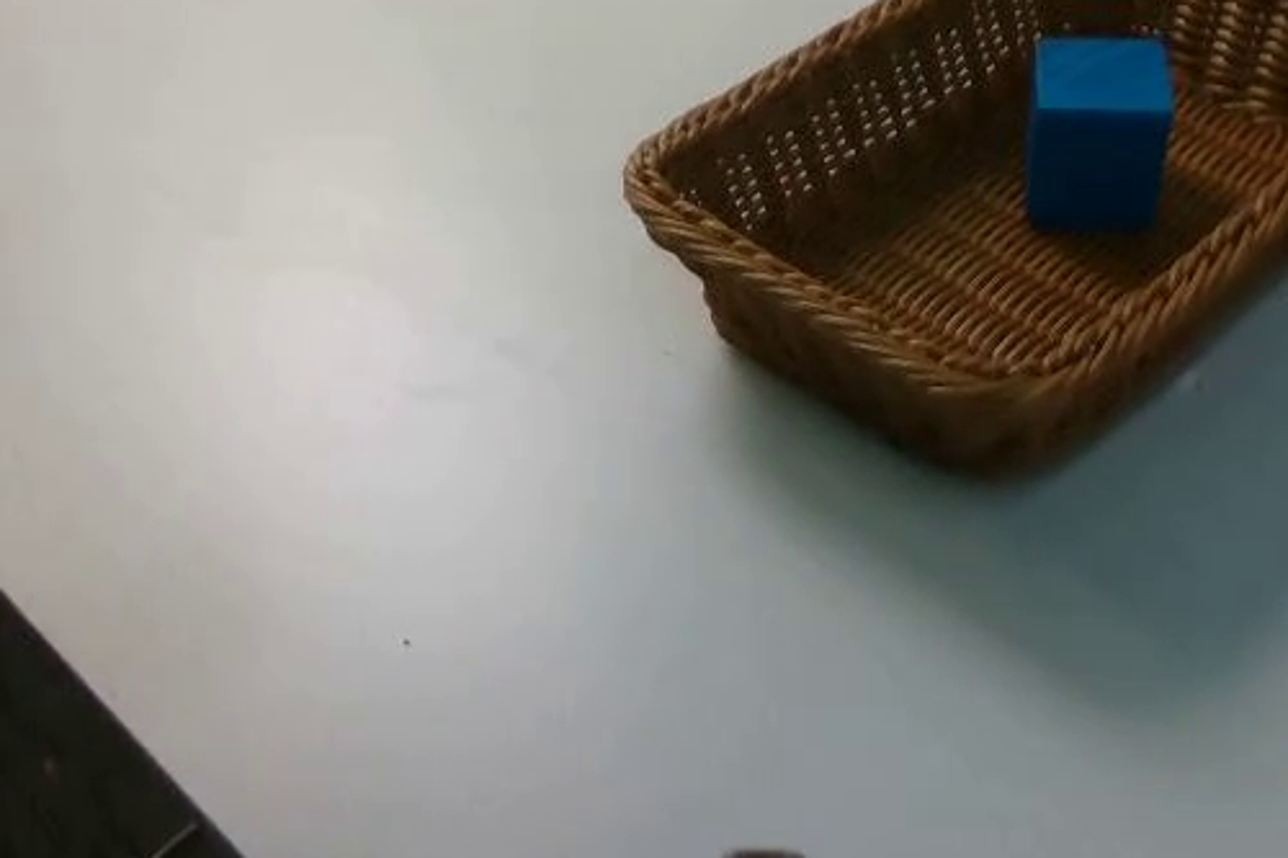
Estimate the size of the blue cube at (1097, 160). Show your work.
Actual size ≈ 7.3 cm
Opposite edges: (1095, 229), (1102, 38)
Size in pixels = √((1102 − 1095)² + (229 − 38)²) = 191 px
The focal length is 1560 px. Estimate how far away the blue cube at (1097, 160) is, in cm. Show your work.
Distance from the camera = focal length × actual size / size in pixels = 1560 × 7.3 / 191 = 59.6 cm
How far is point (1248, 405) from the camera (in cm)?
57.2
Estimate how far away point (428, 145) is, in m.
0.688
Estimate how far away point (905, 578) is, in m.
0.518
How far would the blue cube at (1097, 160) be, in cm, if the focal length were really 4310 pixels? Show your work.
Distance from the camera = focal length × actual size / size in pixels = 4310 × 7.3 / 191 = 164.7 cm
